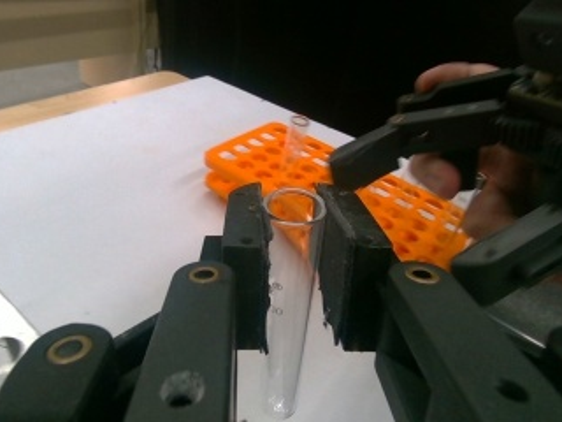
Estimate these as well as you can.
Point 36,308 and the orange rack seen at 257,159: which one is nearer to the camera?
point 36,308
What is the Euclidean distance between the orange rack seen at 257,159 and point 97,180 (inches)? Digits only.
6.6
Which one is deeper in the image, point 499,190 or point 436,405?
point 499,190
